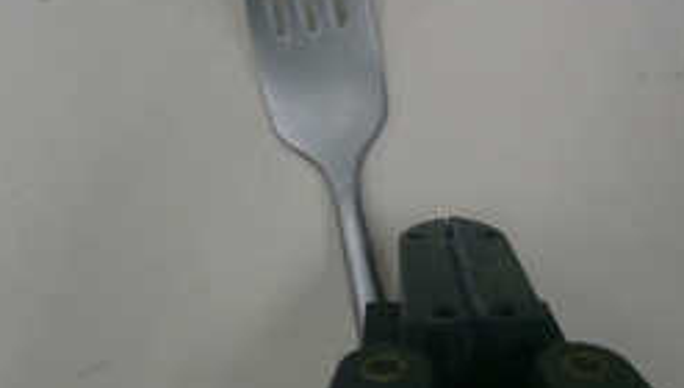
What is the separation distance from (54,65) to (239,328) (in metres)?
0.064

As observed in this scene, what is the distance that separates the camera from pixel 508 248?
0.089 metres

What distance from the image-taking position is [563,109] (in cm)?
12.0

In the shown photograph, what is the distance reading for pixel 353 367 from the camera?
2.74 inches

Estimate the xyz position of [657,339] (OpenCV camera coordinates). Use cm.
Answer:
(6.1, 2.8, 10.9)

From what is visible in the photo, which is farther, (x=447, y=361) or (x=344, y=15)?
(x=344, y=15)

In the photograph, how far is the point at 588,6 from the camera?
0.409 ft

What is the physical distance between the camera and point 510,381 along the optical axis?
0.074 metres

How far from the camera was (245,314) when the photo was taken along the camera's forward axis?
0.113 metres

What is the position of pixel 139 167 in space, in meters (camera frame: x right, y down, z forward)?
(-0.038, -0.005, 0.120)

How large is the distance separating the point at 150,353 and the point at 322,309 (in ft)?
0.106

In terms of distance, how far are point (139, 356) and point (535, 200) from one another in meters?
0.080

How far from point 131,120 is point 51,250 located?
29 mm

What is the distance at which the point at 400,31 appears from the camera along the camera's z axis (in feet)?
0.409

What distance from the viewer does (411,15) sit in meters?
0.125

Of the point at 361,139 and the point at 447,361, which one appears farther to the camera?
the point at 361,139

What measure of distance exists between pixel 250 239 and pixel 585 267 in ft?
0.213

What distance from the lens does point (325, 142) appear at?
4.70 inches

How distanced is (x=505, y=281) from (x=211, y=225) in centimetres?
5.9

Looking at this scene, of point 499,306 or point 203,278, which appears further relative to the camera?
point 203,278

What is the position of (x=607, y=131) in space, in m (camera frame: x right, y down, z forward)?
(0.054, -0.013, 0.119)
